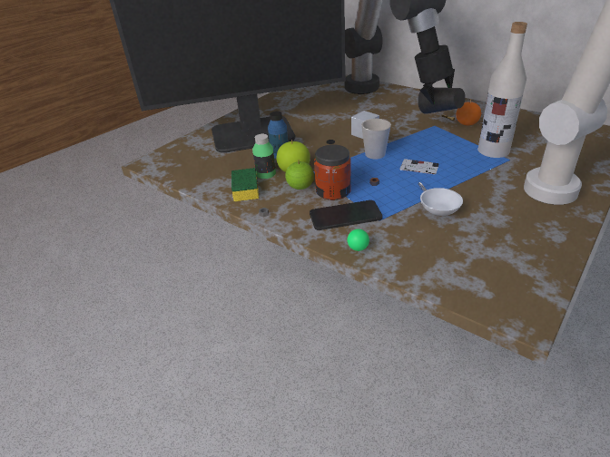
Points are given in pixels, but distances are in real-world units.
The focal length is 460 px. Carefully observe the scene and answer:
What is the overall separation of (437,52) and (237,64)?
49.7 cm

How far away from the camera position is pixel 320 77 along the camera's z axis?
126.2cm

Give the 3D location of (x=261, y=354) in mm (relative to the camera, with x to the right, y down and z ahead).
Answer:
(-162, 474, 1750)

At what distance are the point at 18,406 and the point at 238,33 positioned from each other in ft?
4.83

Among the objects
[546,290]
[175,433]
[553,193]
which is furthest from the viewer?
[175,433]

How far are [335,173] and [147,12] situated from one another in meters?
0.58

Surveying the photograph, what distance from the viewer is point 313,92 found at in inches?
60.99

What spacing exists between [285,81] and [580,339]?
1426 mm

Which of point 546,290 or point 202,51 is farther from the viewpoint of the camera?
point 202,51

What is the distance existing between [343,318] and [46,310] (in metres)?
1.27

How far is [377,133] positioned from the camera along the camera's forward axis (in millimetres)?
1106

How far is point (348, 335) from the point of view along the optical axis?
1792 millimetres

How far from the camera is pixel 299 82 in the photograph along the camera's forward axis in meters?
1.26

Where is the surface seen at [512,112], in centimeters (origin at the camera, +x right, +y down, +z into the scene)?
(47.8, -26.7, 105.8)

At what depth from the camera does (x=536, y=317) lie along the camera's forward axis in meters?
0.72

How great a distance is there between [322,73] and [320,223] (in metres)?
0.52

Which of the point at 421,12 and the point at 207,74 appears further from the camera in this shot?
the point at 207,74

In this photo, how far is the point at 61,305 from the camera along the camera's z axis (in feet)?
6.66

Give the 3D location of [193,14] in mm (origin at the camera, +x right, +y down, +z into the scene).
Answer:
(-262, -507, 1097)

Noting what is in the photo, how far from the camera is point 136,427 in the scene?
5.068 ft

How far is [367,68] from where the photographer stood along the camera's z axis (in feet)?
4.86

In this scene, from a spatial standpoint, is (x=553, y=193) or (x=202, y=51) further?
(x=202, y=51)

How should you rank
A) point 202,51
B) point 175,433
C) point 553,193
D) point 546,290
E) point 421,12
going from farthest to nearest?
point 175,433, point 202,51, point 421,12, point 553,193, point 546,290
